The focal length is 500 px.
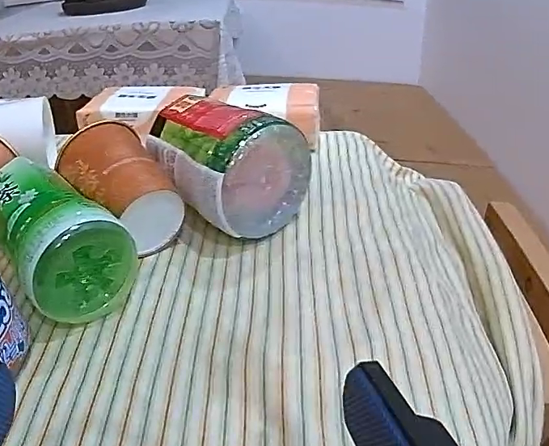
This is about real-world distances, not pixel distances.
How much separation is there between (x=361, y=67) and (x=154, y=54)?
98.7cm

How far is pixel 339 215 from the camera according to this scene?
38.3cm

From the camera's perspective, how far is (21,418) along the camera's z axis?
0.206 meters

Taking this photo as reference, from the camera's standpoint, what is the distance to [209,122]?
32.6cm

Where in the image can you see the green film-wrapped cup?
(65, 241)

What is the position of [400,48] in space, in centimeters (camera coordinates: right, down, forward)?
(49.5, -65.0, 176.9)

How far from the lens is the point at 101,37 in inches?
40.62

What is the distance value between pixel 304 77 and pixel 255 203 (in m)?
1.595

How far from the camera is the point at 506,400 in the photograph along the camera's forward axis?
25.2 cm

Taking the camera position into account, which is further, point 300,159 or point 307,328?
point 300,159

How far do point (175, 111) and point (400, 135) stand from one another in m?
1.121

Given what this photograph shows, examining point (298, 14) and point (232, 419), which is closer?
point (232, 419)

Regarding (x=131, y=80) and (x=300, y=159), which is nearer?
(x=300, y=159)

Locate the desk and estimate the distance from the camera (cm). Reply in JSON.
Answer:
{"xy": [297, 365], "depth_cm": 25.1}

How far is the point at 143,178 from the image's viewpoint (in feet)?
1.005

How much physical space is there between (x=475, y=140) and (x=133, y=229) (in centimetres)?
129.1

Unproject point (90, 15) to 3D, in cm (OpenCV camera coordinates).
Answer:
(-46.2, -55.1, 116.7)

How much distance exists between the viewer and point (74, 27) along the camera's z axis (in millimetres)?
1021

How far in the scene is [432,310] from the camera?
0.987 feet
